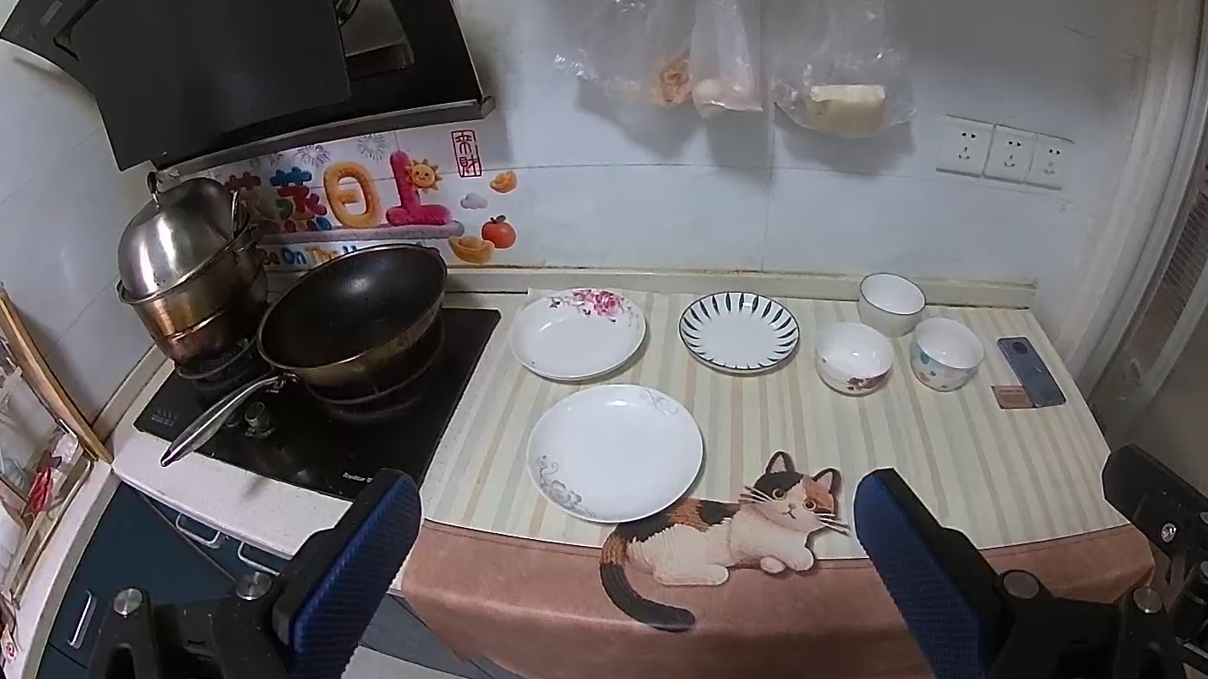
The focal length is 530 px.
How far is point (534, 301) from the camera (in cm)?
87.5
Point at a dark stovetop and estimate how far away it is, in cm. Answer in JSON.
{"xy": [311, 449], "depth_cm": 63.8}
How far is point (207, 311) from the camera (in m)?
0.663
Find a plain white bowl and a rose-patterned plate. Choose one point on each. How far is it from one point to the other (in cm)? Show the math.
Plain white bowl: pixel (888, 302), depth ≈ 78.8 cm
Rose-patterned plate: pixel (573, 333), depth ≈ 82.1 cm
Offset across the image ≈ 50.8 cm
Depth offset = 82.1 − 78.8 = 3.3 cm
Total distance = √(offset across the image² + depth offset²) = √(50.8² + 3.3²) = 50.9 cm
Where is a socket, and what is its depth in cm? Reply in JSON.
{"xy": [964, 147], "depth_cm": 66.1}
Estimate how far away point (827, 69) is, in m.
0.566
